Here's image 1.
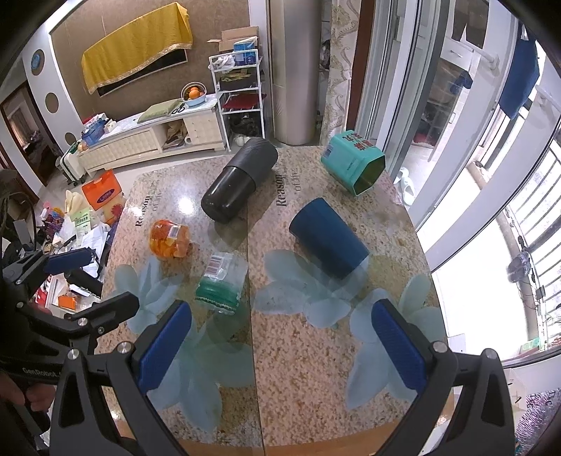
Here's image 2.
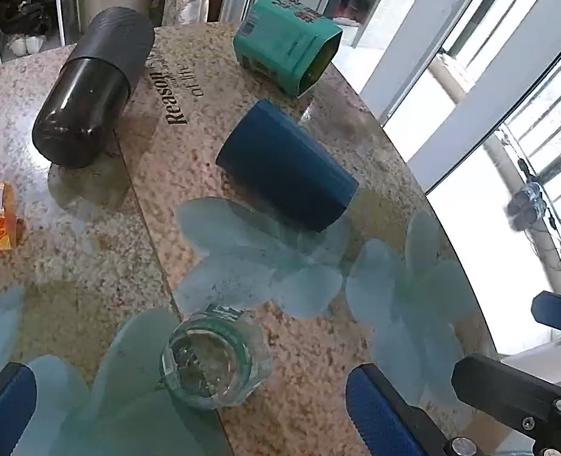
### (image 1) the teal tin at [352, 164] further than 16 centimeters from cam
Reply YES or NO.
YES

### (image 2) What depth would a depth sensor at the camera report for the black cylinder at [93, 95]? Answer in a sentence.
The camera sees the black cylinder at [93, 95] at a depth of 27.5 centimeters.

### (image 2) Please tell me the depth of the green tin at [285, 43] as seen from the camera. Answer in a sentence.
The z-distance from the camera to the green tin at [285, 43] is 36.9 centimeters.

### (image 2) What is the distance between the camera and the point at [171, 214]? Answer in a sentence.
In camera coordinates, the point at [171, 214] has a depth of 31.5 centimeters.

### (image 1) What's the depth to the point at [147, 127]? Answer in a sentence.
The distance between the lens and the point at [147, 127] is 135.0 centimeters.

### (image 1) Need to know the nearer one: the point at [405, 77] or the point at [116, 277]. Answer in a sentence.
For the point at [405, 77] versus the point at [116, 277], closer to the camera is the point at [116, 277].

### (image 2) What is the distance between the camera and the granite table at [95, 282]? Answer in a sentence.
From where the picture was taken, the granite table at [95, 282] is about 26.5 centimeters away.

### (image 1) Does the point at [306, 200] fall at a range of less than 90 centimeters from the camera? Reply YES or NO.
YES

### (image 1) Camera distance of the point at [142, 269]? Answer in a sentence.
Looking through the camera, the point at [142, 269] is about 34.6 centimeters away.

